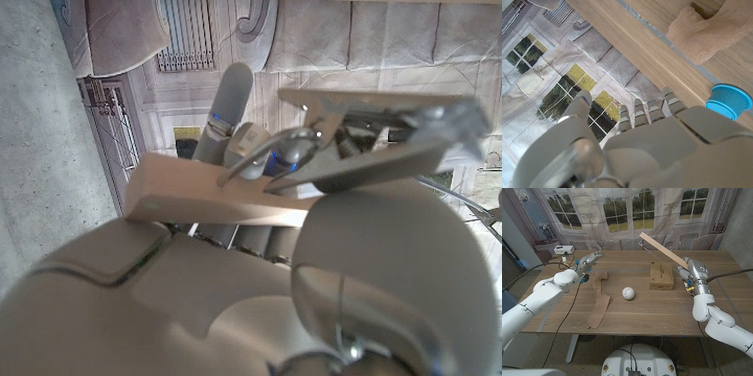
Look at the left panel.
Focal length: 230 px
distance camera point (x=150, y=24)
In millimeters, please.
That's 532 millimeters.
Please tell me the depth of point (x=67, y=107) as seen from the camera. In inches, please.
About 25.5 inches.
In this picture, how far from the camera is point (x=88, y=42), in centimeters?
Maybe 53.4 centimeters.
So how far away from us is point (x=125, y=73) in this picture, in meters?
0.563 meters, roughly.
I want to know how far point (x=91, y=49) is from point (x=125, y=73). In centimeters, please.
I get 7.6 centimeters.
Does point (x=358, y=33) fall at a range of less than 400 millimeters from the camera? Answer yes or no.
No
